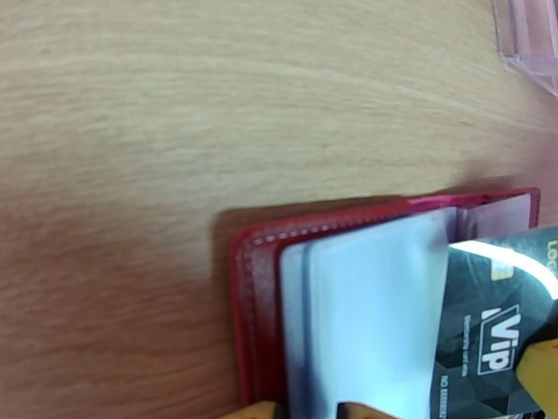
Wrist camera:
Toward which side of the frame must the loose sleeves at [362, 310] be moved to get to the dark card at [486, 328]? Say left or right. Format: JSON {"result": "right"}
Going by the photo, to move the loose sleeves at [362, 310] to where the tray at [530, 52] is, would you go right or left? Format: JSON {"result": "right"}
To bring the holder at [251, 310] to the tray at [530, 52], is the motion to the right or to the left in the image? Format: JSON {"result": "right"}
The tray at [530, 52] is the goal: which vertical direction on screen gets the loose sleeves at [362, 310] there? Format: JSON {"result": "up"}
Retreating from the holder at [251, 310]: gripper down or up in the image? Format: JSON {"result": "down"}
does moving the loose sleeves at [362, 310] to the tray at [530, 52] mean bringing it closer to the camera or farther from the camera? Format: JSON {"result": "farther"}
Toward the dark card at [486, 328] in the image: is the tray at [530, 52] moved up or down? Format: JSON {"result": "down"}
